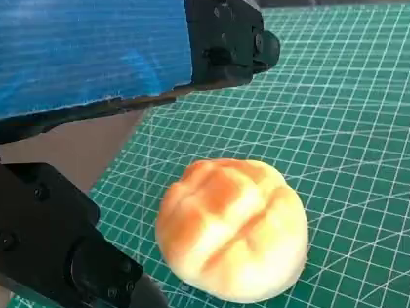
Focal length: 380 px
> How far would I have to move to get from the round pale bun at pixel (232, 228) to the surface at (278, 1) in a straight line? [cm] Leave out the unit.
176.4
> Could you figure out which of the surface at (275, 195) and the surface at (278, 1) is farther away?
surface at (278, 1)
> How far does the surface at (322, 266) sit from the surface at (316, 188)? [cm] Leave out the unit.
4.8
